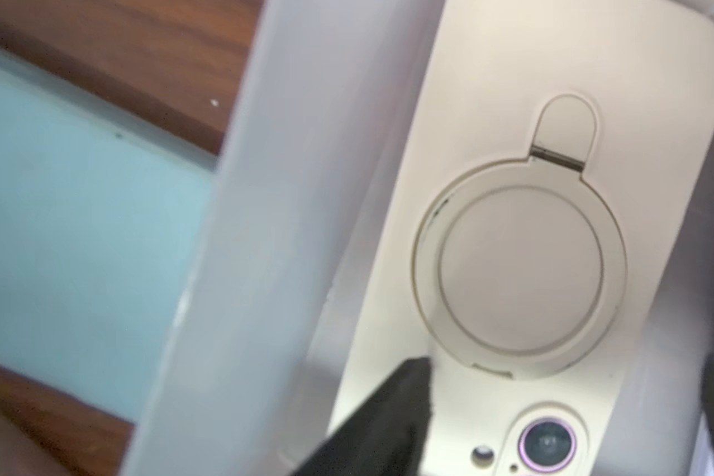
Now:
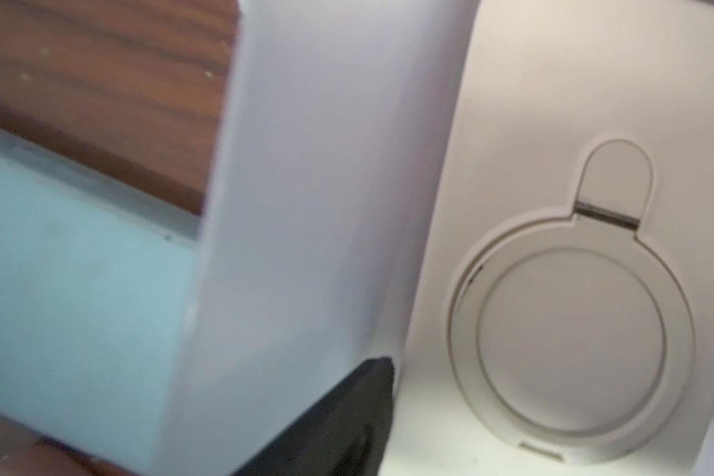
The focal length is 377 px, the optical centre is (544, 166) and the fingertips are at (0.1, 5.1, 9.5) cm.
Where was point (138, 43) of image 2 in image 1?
out of view
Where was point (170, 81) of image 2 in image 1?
out of view
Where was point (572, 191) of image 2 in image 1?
[530, 136]
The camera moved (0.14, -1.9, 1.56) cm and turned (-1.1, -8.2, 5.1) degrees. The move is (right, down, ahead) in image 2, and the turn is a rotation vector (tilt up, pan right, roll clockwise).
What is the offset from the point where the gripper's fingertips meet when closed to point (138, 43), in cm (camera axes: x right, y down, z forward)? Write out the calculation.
Match in image 1: out of view, so can't triangulate
Depth by eye ≈ 10.8 cm
Right of the camera ≈ -11.7 cm
Down from the camera ≈ -3.3 cm
Offset = (right, down, depth) − fingertips = (-11.7, -3.3, 10.8) − (0.1, 5.1, 9.5) = (-11.8, -8.4, 1.3) cm
Would the fingertips close on that exact spot? no
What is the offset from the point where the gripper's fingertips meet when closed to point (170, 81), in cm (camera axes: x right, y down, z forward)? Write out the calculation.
Match in image 1: out of view, so can't triangulate
Depth by eye ≈ 10.9 cm
Right of the camera ≈ -10.9 cm
Down from the camera ≈ -2.3 cm
Offset = (right, down, depth) − fingertips = (-10.9, -2.3, 10.9) − (0.1, 5.1, 9.5) = (-11.0, -7.4, 1.4) cm
Would the fingertips close on that exact spot? no
